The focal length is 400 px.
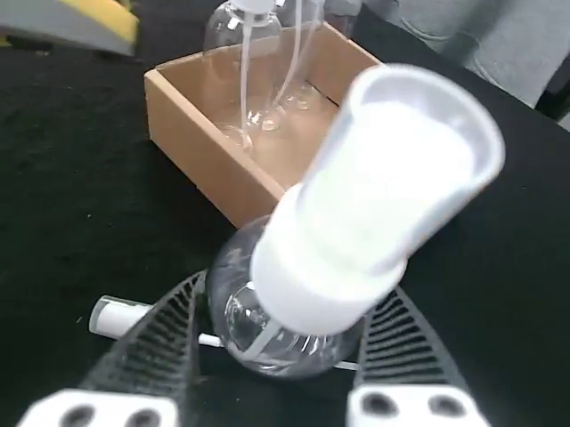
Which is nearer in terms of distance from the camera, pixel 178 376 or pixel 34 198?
pixel 178 376

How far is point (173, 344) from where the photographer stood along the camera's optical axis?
9.5cm

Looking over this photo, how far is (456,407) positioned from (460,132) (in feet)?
0.17

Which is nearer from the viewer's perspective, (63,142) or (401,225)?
(401,225)

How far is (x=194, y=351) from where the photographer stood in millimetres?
96

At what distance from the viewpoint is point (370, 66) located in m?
0.28

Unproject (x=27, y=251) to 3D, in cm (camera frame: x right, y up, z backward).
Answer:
(-12.5, -2.1, -20.0)

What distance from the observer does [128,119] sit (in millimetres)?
258

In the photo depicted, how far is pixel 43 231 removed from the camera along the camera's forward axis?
0.21m

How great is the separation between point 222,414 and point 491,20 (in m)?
0.55

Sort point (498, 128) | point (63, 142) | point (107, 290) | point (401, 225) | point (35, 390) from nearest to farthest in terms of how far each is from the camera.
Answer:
1. point (401, 225)
2. point (35, 390)
3. point (107, 290)
4. point (63, 142)
5. point (498, 128)

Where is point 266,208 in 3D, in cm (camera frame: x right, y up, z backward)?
(-0.7, 0.0, -19.9)

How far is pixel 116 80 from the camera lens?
0.27m

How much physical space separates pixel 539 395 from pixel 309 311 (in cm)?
20.6

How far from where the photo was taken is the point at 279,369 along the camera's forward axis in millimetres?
108

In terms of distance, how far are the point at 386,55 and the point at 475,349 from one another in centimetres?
25.9

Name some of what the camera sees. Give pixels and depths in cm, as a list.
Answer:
- bottle (268, 330): 10.0 cm

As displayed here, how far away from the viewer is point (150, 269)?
0.21m
